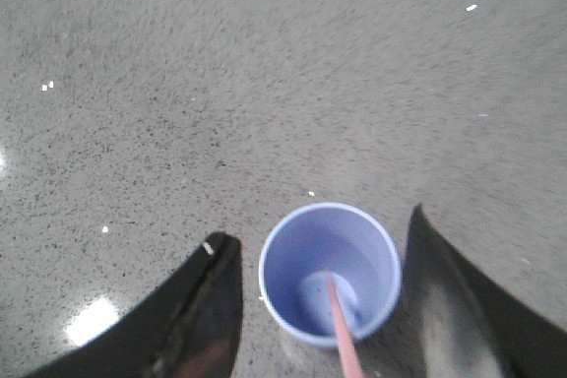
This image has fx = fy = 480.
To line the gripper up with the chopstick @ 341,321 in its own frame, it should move 1 cm to the right and 11 cm down.
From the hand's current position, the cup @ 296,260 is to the left.
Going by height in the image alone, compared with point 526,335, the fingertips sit higher.
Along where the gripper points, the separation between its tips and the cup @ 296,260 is 18 cm.
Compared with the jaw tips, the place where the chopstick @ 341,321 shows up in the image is lower.
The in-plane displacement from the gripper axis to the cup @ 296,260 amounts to 1 cm to the left and 12 cm down.
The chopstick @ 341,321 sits 25 cm from the camera.
